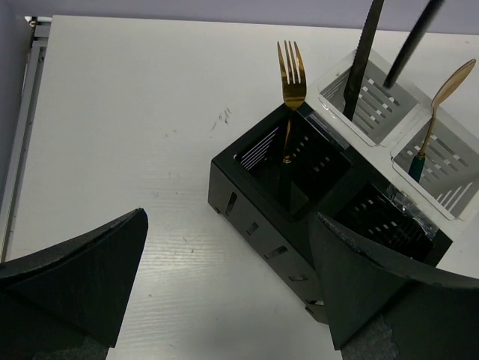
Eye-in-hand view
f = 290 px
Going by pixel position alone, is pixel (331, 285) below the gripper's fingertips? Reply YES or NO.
YES
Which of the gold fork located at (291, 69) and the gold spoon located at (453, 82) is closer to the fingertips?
the gold fork
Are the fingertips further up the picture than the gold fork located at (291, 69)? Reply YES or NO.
NO
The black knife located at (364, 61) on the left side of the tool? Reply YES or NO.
NO
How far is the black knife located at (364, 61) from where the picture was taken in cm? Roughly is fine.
29 cm
